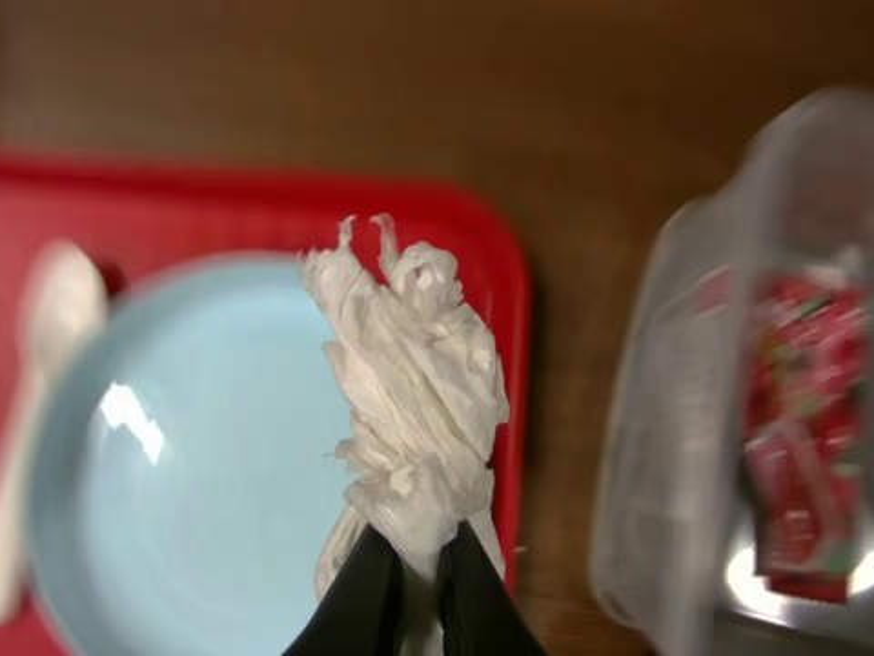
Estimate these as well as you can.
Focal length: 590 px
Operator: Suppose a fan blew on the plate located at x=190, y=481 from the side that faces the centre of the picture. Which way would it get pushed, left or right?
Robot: left
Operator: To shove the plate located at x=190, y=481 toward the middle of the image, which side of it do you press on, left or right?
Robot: left
